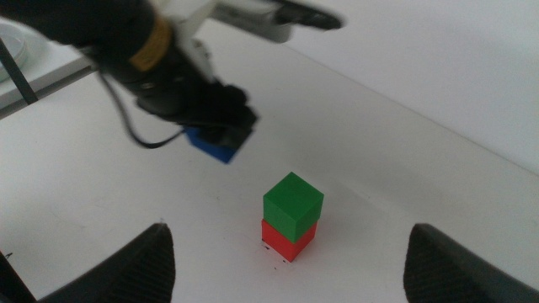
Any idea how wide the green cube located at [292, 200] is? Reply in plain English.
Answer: The width across the green cube located at [292, 200] works out to 6.6cm.
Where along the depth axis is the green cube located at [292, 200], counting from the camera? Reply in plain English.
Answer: The green cube located at [292, 200] is at a depth of 42.1cm.
